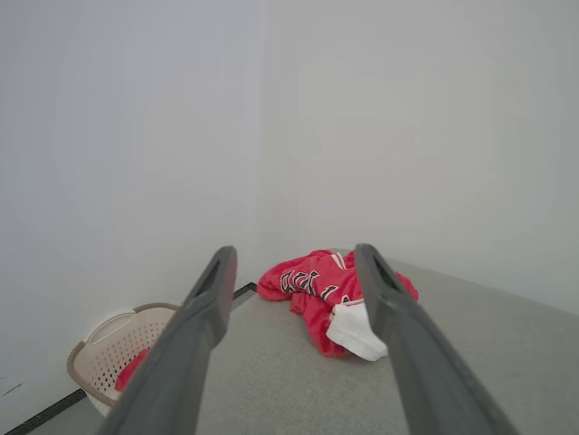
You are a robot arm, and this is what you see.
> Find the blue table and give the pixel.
I can't tell, because I don't see any blue table.
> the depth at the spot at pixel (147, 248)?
70.6 centimeters, roughly.
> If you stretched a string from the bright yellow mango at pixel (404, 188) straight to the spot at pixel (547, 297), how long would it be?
I don't see any bright yellow mango in this image.
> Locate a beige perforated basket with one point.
(122, 338)
